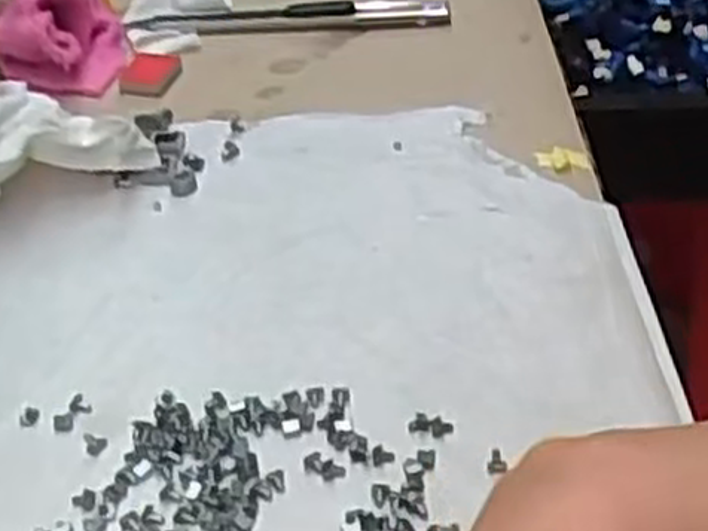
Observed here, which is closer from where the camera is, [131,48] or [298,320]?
[298,320]

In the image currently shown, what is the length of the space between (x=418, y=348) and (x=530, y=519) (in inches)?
6.21

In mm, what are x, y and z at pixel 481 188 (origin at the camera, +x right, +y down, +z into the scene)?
(42, -25, 377)

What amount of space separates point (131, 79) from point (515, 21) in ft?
0.508

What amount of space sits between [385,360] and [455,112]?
0.125m

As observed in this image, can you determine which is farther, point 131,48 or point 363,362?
point 131,48

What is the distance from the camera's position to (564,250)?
0.348 m

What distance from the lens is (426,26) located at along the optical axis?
47.1cm

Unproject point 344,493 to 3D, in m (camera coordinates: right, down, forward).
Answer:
(-0.002, 0.057, 0.285)

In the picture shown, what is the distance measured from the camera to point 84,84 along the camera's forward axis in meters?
0.453

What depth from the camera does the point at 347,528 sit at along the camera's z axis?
27.5 cm

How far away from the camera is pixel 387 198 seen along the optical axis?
1.242 ft

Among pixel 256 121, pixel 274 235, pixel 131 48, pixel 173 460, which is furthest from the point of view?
pixel 131 48

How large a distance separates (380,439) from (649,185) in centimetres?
48.9

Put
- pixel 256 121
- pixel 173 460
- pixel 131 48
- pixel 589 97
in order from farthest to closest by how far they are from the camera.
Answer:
pixel 589 97 > pixel 131 48 > pixel 256 121 > pixel 173 460

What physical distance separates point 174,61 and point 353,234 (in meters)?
0.130

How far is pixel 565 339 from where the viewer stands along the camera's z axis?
32.3cm

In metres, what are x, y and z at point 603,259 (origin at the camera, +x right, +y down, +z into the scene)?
(0.075, -0.002, 0.343)

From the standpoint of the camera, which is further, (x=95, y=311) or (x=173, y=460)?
(x=95, y=311)

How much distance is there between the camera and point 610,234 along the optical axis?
35.3cm

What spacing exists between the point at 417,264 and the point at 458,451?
7.7 cm

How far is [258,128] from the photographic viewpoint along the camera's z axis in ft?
1.367

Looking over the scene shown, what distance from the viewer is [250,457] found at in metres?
0.295
